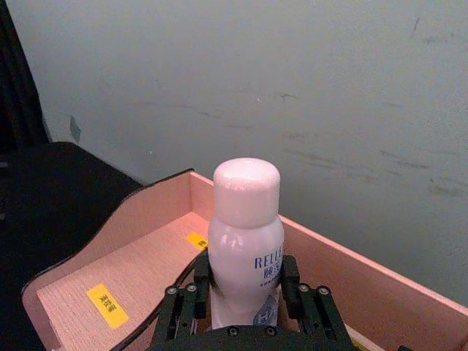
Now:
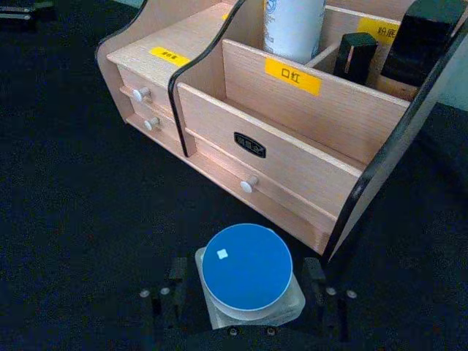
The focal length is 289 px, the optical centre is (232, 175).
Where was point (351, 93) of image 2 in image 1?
out of view
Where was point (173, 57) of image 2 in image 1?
[111, 308]
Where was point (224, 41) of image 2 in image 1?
hidden
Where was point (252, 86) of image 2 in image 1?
out of view
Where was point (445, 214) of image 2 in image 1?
out of view
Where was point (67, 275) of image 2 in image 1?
out of view
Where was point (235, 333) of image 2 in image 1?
on the gripper
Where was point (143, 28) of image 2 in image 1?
[92, 254]
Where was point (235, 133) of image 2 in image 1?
out of view
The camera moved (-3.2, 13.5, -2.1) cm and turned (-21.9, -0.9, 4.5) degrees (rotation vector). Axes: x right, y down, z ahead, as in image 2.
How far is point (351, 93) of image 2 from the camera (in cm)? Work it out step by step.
In image 1: out of view, so can't triangulate
Depth by eye ~ 19.6 cm
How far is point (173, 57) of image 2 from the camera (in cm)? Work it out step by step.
In image 1: (111, 308)
Lens distortion: small
With the camera's turn undone = (111, 308) rotated by (21.9, 0.9, -4.5) degrees = (133, 197)
Parallax in y = 197 - 57 = 140 px
Pixels from centre = 197 - 175 = 22 px
Depth = (focal length * move down - pixels from centre * move ahead) / parallax = (289 * 13.5 - 22 * (-2.1)) / 140 = (3901.5 - (-46.2)) / 140 = 3947.7 / 140 = 28.2 cm
